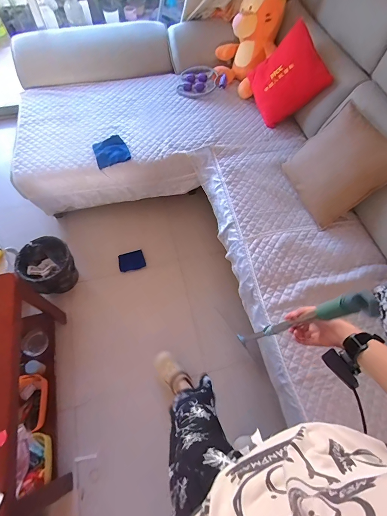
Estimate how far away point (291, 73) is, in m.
1.460
